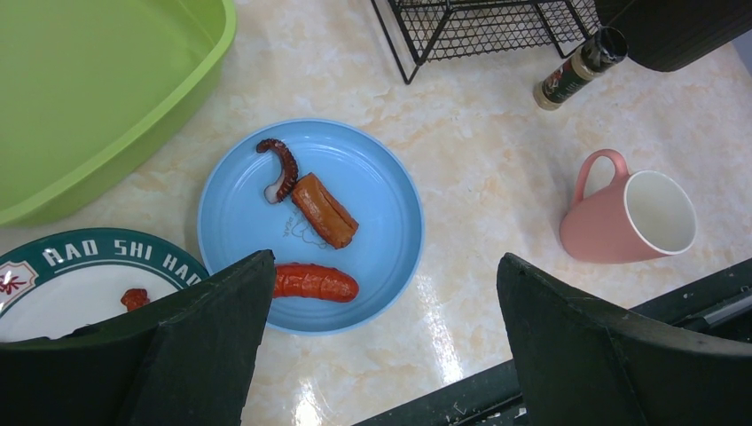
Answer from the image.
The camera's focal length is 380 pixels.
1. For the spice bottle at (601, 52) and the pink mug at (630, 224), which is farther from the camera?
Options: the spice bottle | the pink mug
the spice bottle
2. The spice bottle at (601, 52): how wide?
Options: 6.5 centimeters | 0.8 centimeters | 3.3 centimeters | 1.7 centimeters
3.3 centimeters
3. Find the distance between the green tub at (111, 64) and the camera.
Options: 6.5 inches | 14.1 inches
14.1 inches
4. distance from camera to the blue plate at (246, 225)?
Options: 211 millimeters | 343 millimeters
343 millimeters
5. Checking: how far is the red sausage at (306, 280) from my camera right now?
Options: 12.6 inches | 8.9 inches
12.6 inches
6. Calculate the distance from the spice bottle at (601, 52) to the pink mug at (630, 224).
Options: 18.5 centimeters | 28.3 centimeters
18.5 centimeters
